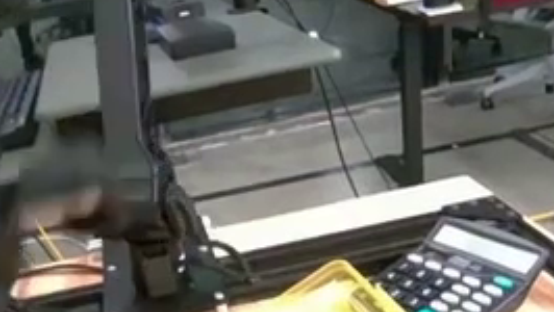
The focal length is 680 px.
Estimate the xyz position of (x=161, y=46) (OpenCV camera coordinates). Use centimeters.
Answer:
(-21.1, -19.5, 122.8)

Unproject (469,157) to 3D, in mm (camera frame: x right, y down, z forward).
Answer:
(833, 17, 3176)

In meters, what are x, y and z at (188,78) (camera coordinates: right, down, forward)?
(-0.137, -0.118, 1.039)

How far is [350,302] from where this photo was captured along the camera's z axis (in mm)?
652

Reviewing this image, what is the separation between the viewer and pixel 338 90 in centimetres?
380.3

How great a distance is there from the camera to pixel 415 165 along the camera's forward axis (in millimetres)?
2961

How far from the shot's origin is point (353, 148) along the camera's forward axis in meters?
3.456

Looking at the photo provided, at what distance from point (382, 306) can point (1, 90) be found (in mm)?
1028

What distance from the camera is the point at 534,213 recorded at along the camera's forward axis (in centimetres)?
261.8

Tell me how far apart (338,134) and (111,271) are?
298.7 cm

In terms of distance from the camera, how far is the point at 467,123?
140.74 inches

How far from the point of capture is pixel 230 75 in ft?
3.354

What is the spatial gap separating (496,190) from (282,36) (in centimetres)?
185.9

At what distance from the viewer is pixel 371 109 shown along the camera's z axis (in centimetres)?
383.9

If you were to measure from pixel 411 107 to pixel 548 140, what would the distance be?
30.85 inches

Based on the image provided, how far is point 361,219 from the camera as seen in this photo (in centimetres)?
81.4

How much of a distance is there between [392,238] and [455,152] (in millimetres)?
2593

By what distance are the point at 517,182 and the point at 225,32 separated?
2.030 metres
